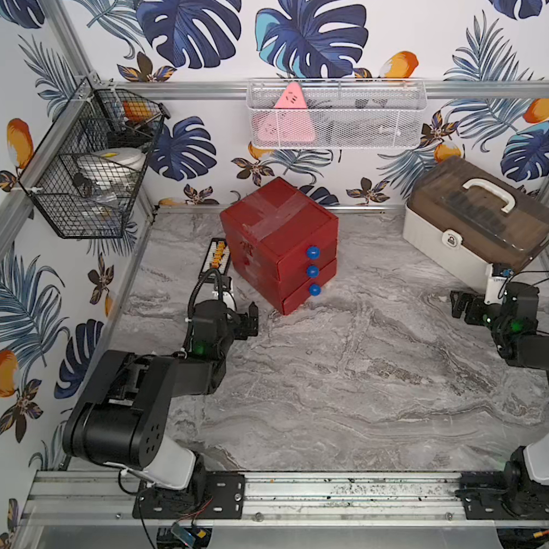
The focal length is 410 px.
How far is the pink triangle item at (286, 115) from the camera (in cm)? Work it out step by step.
Actual size ~ 11.8 cm
Endpoints: (286, 88), (286, 142)
Size in pixels = 142 - 88 = 54 px
Depth = focal length * actual size / size in pixels = 410 * 11.8 / 54 = 89.6 cm
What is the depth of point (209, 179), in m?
1.196
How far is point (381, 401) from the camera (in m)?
0.881
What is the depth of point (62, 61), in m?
0.872
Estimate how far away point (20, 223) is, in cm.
69.6
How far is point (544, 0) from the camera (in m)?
0.823
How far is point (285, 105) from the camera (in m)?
0.907
